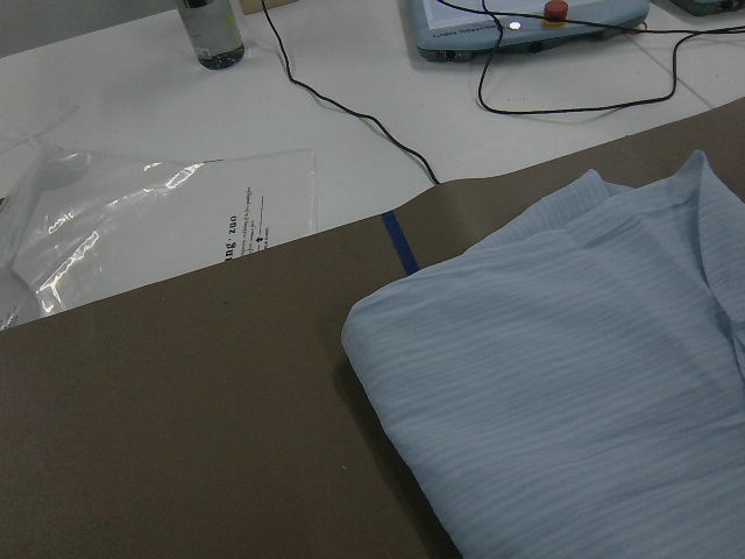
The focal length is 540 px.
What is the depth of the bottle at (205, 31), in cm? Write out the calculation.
Physical size: about 6.5 cm
Edges: (189, 38), (234, 21)
Size in pixels = sqrt((234 - 189)^2 + (38 - 21)^2) = 48 px
Distance = focal length * physical size / size in pixels = 540 * 6.5 / 48 = 73.1 cm
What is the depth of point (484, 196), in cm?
41.8
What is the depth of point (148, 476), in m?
0.319
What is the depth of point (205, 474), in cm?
31.6
